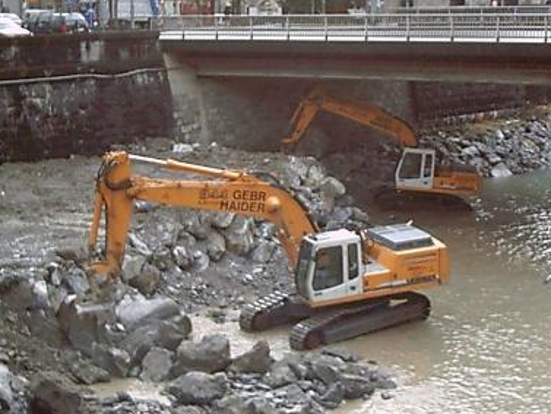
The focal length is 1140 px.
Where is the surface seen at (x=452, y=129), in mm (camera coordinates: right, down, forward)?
(7228, -3166, 46508)

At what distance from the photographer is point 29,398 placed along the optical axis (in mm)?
16676

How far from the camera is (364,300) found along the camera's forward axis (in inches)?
871

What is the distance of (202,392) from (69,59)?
2170 centimetres

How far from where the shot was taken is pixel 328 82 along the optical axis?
4061cm

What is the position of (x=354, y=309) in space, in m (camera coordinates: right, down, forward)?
(1.52, 1.97, 22.05)

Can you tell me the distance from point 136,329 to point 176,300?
3.12 metres

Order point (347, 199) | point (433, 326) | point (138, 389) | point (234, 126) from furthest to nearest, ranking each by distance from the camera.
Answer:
point (234, 126), point (347, 199), point (433, 326), point (138, 389)

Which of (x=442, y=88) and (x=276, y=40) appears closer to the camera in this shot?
(x=276, y=40)

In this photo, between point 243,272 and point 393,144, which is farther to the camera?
point 393,144

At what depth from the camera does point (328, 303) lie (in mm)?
21650

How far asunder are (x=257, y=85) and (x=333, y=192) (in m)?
8.71

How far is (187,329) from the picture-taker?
2128cm

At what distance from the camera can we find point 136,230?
87.5 ft

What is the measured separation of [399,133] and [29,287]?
1819cm

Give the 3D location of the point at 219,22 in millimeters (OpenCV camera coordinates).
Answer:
(-1985, -6592, 40987)

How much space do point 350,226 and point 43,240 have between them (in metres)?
8.83

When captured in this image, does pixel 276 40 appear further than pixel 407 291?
Yes

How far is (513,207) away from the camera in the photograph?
36.0m

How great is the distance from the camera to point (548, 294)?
25428mm

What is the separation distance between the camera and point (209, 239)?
2684 centimetres

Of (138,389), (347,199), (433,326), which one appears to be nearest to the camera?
(138,389)

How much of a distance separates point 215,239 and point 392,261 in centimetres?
613
